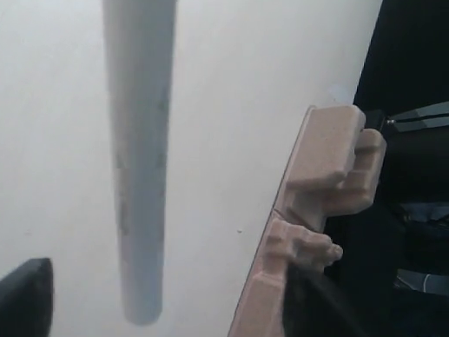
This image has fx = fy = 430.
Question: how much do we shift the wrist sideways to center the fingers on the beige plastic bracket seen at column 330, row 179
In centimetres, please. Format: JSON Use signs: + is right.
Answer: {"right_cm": 12.8}

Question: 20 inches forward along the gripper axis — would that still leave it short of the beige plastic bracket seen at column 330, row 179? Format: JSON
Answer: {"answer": false}

